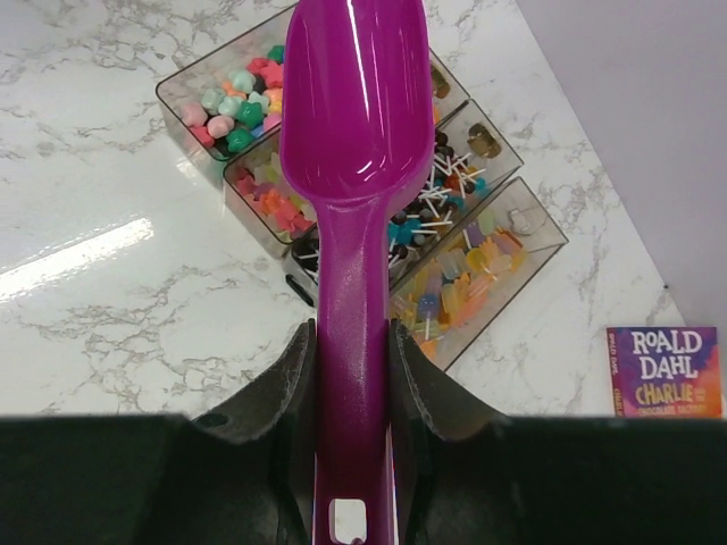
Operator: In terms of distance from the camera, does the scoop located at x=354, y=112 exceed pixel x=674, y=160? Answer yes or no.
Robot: no
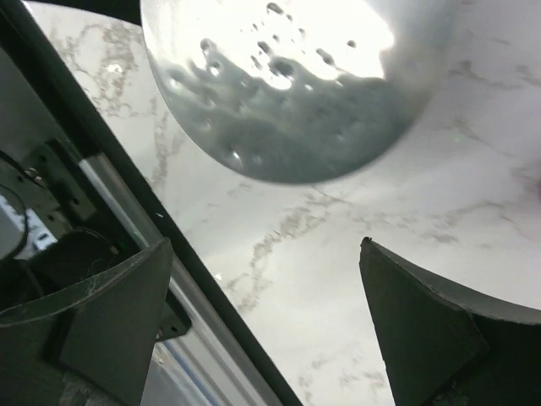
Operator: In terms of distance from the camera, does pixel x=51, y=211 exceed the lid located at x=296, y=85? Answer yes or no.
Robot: yes
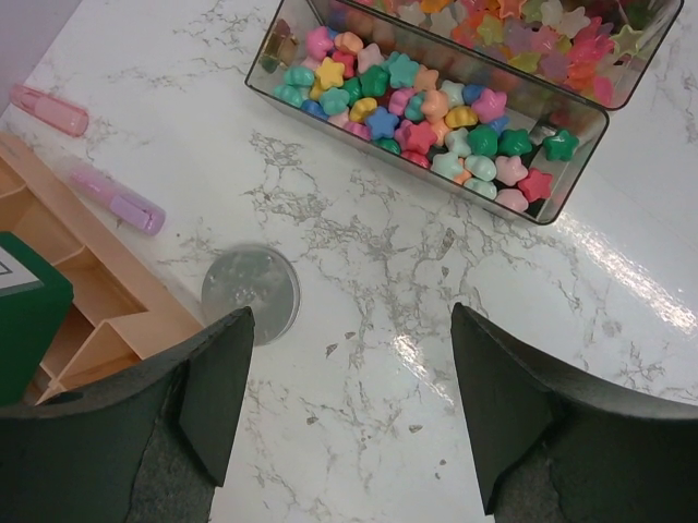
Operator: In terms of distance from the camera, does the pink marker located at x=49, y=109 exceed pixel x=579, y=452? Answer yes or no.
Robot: yes
